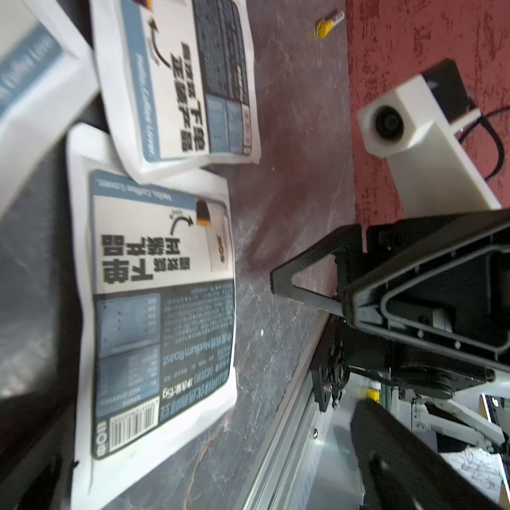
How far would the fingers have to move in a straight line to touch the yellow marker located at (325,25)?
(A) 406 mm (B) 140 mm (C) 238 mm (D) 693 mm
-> A
